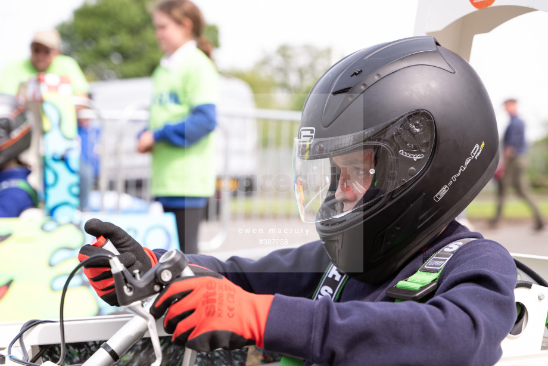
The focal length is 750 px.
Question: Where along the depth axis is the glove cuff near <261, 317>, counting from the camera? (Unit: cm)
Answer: I'd estimate 92.2 cm.

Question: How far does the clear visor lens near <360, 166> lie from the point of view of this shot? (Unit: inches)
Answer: That's 43.9 in.

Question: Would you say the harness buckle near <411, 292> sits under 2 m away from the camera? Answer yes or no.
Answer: yes

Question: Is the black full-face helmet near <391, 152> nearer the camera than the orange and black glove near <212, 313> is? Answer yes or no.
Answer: no

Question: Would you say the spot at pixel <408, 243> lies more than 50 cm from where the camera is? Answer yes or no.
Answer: yes

